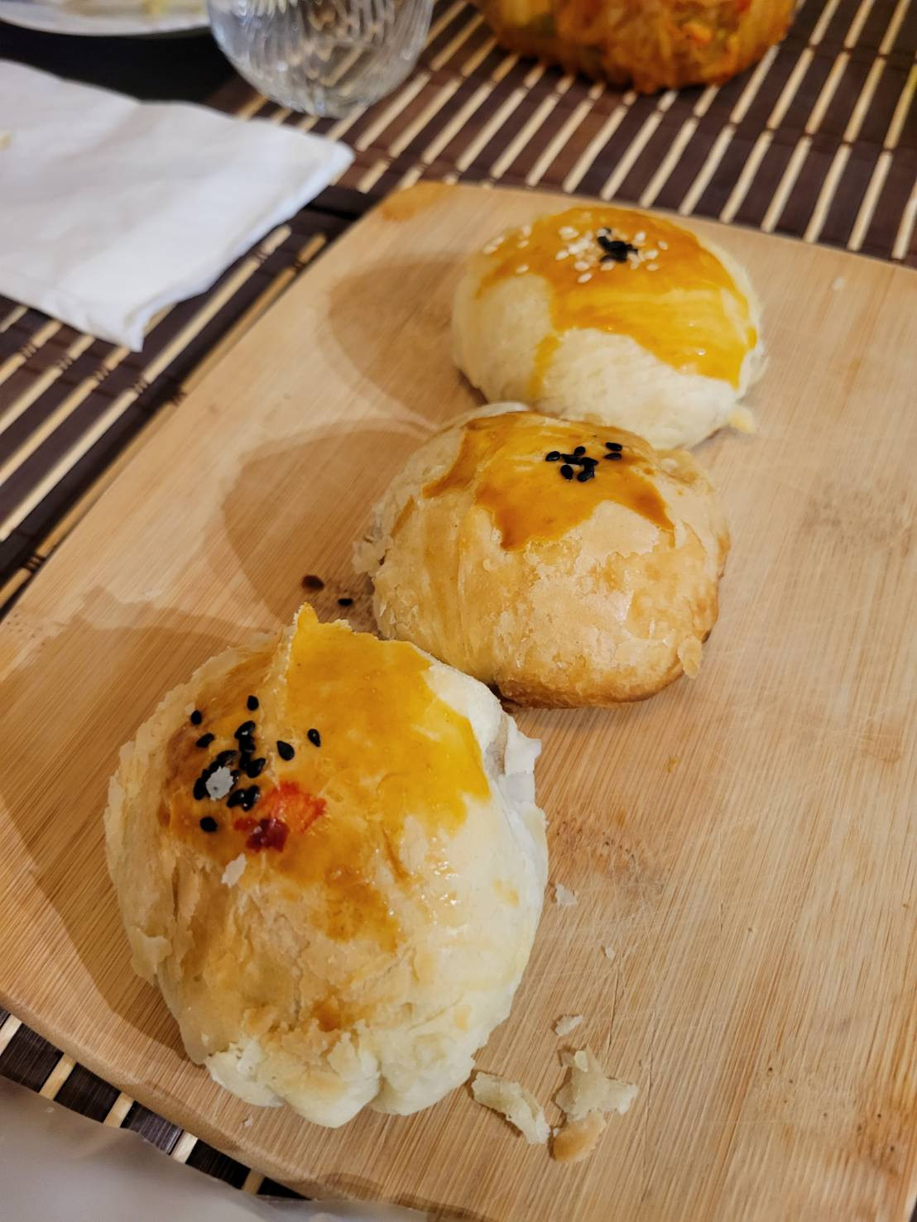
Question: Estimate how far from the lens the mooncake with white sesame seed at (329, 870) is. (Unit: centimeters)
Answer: 20.3 cm

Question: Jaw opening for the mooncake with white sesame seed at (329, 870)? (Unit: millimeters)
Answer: 59 mm

